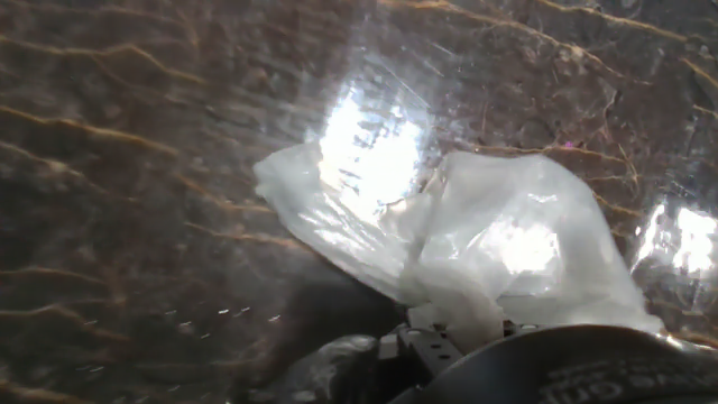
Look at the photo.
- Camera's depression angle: 88°
